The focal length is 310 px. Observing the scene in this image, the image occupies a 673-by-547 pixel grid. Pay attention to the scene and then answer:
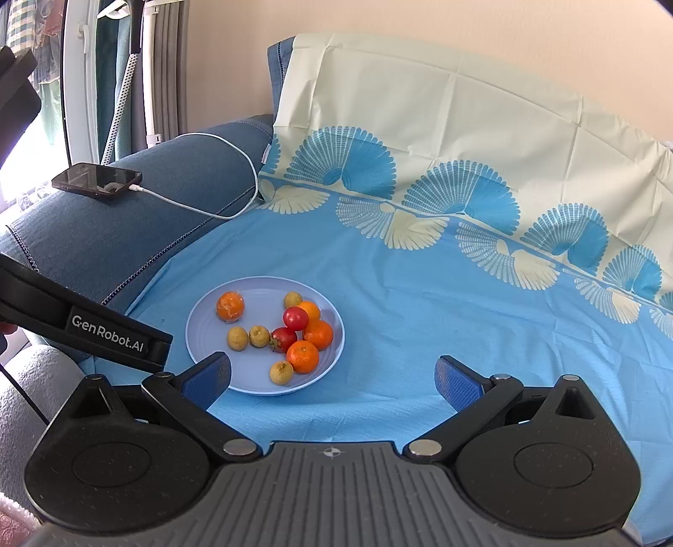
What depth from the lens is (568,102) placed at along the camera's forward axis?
481 millimetres

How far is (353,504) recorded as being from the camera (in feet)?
0.139

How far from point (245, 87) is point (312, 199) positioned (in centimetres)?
50.4

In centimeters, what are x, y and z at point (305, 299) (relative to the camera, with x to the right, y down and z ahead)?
(-4.0, 2.4, 44.3)

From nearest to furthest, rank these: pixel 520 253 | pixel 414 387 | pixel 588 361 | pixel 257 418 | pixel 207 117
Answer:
pixel 257 418
pixel 414 387
pixel 588 361
pixel 520 253
pixel 207 117

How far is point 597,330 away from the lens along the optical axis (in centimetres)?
45.1

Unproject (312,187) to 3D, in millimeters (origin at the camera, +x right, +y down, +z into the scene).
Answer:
(-51, -225, 728)

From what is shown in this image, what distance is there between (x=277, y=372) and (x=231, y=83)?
3.108ft

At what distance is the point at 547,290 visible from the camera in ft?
1.759

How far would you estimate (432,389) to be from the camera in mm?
354

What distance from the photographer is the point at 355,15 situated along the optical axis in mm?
601

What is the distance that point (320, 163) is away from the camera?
696mm

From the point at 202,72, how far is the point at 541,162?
106.3 cm

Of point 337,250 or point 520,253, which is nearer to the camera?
point 337,250

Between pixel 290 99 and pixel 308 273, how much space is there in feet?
1.456

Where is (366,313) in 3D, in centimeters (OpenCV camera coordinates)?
(4.6, 4.4, 44.8)

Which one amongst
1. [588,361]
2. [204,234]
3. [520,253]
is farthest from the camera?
[520,253]

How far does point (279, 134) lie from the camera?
676 millimetres

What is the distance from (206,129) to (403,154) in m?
0.454

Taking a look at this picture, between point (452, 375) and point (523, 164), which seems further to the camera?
point (523, 164)

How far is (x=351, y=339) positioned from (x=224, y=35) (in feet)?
3.292

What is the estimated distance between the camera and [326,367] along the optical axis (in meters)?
0.347

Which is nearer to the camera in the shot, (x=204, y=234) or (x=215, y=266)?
(x=215, y=266)
